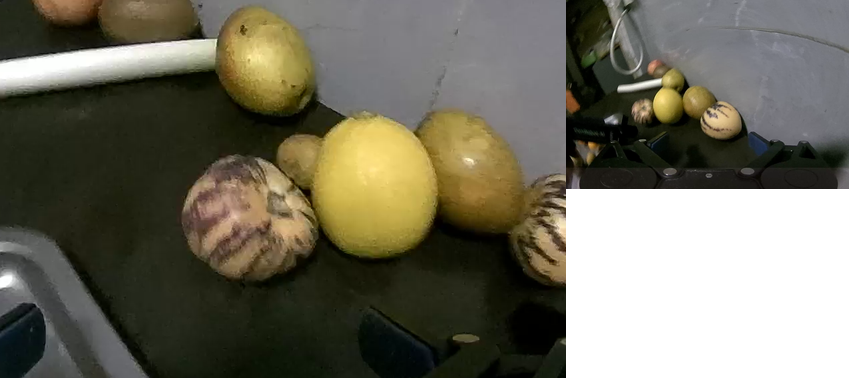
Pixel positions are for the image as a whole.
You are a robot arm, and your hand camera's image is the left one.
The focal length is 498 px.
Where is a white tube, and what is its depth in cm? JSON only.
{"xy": [45, 74], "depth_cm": 28.1}
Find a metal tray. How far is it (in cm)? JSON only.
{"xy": [65, 281], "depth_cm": 19.4}
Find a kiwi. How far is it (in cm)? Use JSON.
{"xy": [150, 12], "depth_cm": 29.2}
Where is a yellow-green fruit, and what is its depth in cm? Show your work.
Location: (265, 61)
Edge pixels: (215, 61), (312, 61)
Apparent size = 312 - 215 = 97 px
True size ≈ 5.2 cm
Distance from the camera = focal length × true size / apparent size = 498 × 5.2 / 97 = 26.7 cm
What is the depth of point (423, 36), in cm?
21.9
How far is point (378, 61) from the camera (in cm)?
24.7
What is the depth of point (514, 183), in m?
0.196
